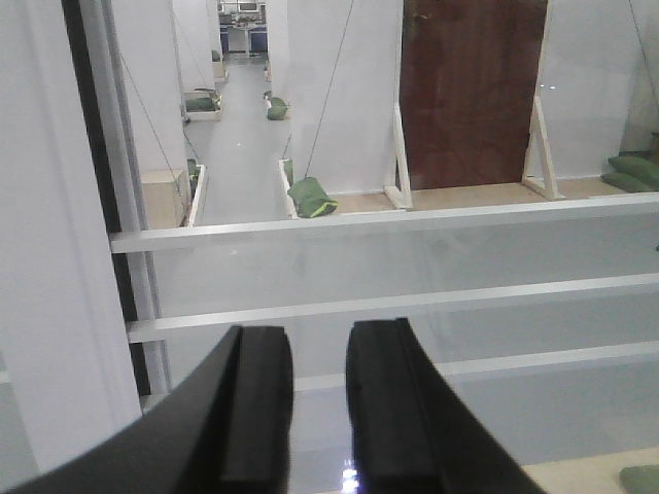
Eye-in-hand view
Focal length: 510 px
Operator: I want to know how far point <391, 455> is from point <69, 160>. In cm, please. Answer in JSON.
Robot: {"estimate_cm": 28.0}
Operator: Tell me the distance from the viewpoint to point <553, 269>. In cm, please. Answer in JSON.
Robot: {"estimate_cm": 37.5}
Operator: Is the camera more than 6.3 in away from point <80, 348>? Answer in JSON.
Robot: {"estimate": true}
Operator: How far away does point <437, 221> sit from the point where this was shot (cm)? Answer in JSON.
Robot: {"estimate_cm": 39.9}
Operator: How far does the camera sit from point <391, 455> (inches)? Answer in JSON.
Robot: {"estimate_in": 2.9}
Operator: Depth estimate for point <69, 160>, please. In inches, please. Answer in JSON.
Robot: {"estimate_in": 11.7}
